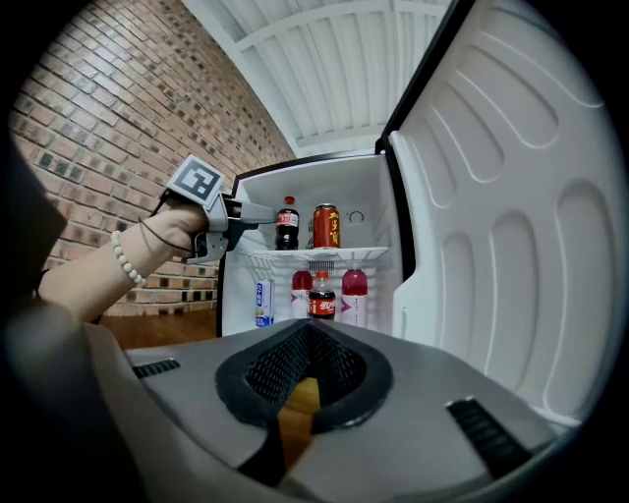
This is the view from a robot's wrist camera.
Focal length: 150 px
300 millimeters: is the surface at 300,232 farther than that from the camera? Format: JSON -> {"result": true}
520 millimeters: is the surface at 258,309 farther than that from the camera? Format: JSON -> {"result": false}
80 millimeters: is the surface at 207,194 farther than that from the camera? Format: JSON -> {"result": true}
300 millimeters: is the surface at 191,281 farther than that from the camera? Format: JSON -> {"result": true}
